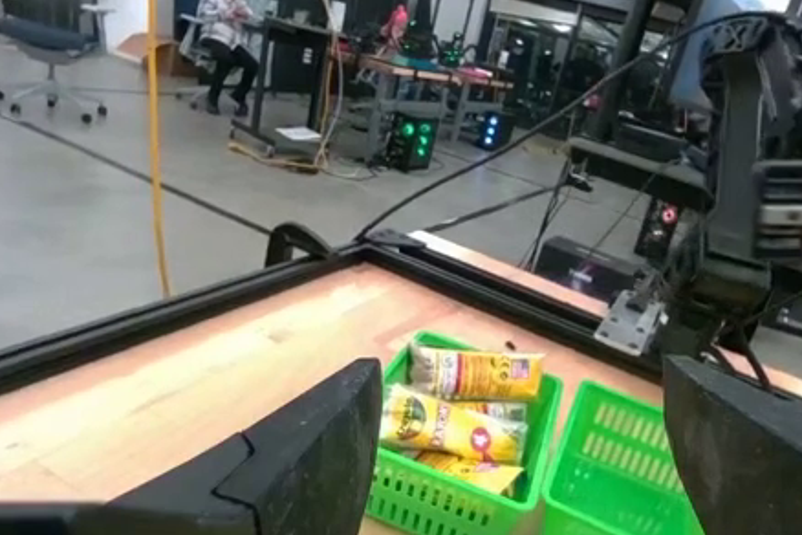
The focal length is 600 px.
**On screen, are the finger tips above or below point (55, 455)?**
above

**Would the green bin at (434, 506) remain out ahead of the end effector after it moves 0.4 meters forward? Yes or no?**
no

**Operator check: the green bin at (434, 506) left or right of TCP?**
left

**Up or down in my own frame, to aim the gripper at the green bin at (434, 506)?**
down

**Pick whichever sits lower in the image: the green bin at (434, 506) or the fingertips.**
the green bin at (434, 506)

